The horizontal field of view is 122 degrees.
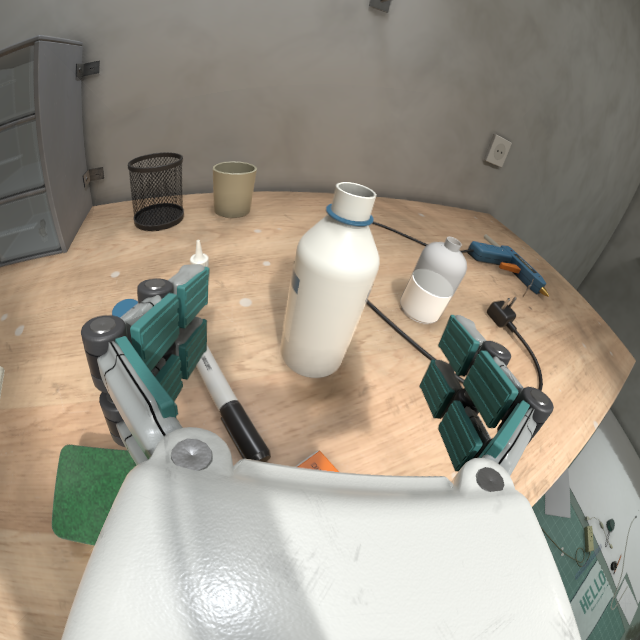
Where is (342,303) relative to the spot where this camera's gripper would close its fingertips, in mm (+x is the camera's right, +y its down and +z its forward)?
(12, -17, 47)

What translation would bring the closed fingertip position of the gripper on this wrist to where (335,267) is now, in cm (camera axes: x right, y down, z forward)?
(0.7, -3.8, 3.0)

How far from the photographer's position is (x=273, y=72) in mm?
375

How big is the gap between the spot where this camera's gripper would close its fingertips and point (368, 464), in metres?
0.126

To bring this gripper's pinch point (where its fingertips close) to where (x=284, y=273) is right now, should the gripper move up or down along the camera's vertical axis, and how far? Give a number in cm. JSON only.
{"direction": "up", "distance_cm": 6.3}

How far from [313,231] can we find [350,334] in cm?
8.6

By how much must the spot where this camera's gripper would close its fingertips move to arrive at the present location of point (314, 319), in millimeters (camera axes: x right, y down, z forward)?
(-7, -7, 59)

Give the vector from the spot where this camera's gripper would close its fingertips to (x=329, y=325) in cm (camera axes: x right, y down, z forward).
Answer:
(0.4, -0.3, 6.1)

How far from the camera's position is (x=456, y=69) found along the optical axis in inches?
17.31

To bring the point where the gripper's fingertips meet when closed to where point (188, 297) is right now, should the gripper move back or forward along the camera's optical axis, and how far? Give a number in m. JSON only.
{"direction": "back", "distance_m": 0.036}

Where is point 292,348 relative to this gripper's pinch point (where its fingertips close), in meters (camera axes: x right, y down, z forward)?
(-0.025, 0.016, 0.091)

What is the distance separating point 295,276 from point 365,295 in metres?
0.049

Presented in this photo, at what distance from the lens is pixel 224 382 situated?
0.220 m

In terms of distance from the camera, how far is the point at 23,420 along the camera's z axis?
15.5 cm

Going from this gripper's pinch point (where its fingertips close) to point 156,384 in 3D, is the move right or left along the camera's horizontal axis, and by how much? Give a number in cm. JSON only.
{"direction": "left", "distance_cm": 4.1}

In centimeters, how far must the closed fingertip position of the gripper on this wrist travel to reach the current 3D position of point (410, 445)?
14.5

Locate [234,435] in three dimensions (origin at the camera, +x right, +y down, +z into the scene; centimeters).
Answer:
(-6.0, 8.1, 19.4)

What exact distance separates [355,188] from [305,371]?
0.150m

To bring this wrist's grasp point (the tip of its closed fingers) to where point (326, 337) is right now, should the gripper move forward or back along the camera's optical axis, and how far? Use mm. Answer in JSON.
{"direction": "forward", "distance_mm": 70}

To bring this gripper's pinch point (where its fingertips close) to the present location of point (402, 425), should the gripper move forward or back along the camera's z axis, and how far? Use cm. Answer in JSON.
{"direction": "forward", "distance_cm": 9.2}
